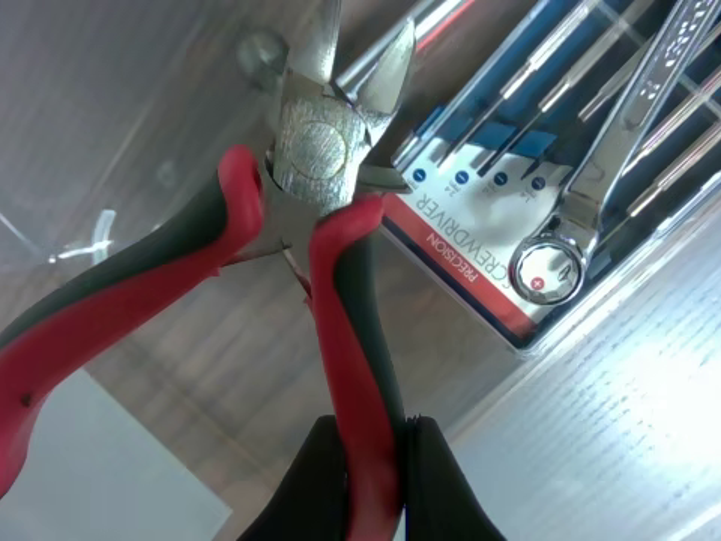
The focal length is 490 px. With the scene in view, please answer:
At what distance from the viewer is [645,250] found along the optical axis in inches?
5.82

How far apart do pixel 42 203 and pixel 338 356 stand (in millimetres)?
171

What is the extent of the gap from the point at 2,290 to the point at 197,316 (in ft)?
0.295

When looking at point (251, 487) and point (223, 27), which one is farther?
point (251, 487)

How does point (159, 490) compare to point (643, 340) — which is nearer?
point (643, 340)

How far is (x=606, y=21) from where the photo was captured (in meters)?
0.137

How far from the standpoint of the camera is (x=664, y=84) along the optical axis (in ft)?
0.433

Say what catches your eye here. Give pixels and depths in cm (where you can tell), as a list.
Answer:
- pliers [311, 151]
- wrench [604, 166]: 13.9 cm

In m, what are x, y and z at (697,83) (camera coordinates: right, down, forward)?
(0.097, -0.054, 0.135)

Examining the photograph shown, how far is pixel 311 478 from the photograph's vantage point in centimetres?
6.8

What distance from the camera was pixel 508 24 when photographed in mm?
147

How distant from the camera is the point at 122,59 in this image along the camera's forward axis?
17.9 cm

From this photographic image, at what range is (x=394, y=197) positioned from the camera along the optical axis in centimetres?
15.4

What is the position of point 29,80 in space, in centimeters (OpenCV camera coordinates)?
(-12.6, -7.2, 18.9)

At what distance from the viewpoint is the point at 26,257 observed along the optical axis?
0.670ft

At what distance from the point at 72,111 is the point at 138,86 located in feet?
0.099

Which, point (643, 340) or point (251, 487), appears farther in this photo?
point (251, 487)

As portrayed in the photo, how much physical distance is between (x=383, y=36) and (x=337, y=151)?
6.0 cm
